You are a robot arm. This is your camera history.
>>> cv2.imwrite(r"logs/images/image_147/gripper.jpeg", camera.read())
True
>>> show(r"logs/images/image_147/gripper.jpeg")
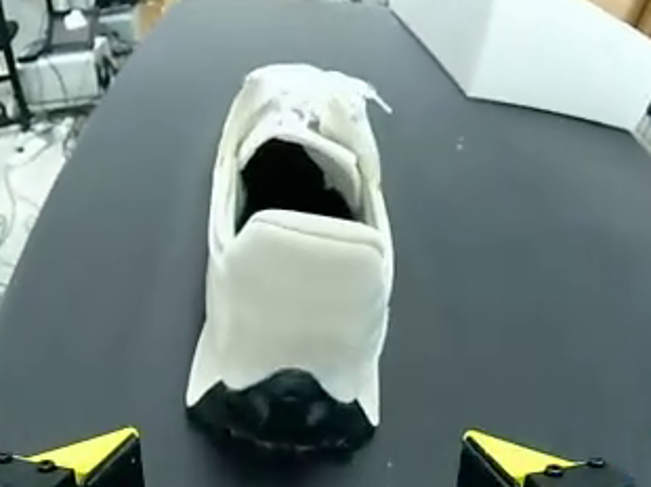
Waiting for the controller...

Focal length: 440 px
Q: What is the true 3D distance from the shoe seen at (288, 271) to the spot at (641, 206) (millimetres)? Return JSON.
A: {"estimate_mm": 446}
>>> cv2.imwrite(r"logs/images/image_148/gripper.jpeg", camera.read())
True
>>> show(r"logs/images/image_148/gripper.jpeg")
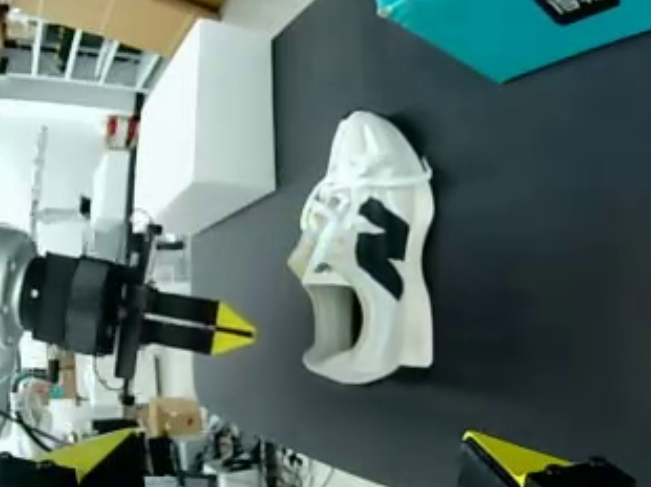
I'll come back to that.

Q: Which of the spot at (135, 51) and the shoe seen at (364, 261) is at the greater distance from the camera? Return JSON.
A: {"estimate": "spot at (135, 51)"}
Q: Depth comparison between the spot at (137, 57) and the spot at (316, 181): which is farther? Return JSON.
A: {"estimate": "spot at (137, 57)"}
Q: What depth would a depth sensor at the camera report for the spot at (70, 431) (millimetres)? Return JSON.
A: {"estimate_mm": 3556}
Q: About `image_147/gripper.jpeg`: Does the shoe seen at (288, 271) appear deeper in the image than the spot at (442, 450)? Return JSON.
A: {"estimate": false}
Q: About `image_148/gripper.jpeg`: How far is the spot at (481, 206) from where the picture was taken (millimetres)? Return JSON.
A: {"estimate_mm": 399}
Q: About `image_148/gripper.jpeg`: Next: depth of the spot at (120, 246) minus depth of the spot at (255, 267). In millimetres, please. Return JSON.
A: {"estimate_mm": 1016}
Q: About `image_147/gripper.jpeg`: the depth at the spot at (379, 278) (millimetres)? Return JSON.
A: {"estimate_mm": 130}
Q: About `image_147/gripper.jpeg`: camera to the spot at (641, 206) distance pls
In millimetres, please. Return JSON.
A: {"estimate_mm": 393}
